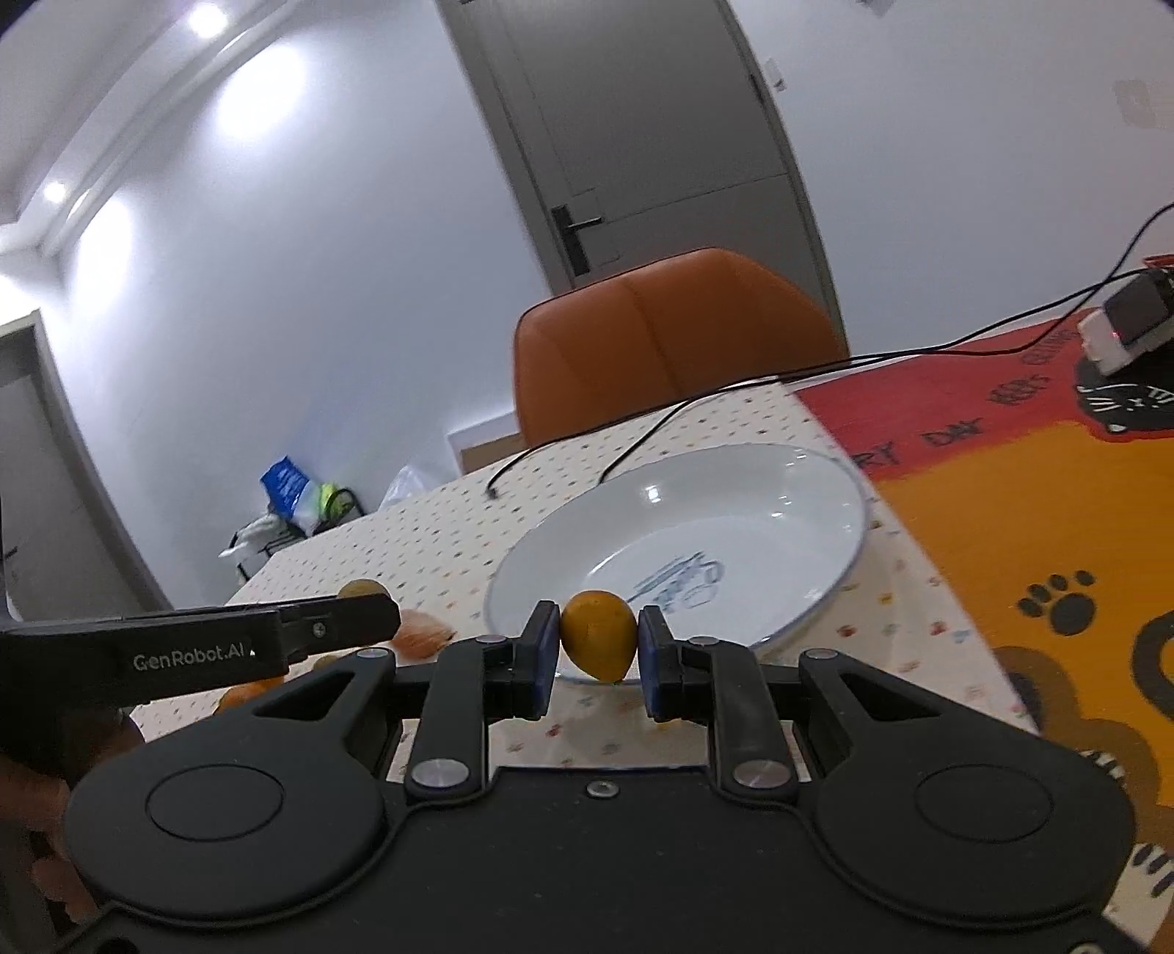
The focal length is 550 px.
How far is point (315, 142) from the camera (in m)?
1.416
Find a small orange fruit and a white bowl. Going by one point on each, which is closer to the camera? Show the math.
Small orange fruit: at (596, 630), depth ≈ 12.4 cm
White bowl: at (735, 538), depth ≈ 30.6 cm
Depths: 12.4 < 30.6
Closer: small orange fruit
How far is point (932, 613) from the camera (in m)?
0.201
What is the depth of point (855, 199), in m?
1.168
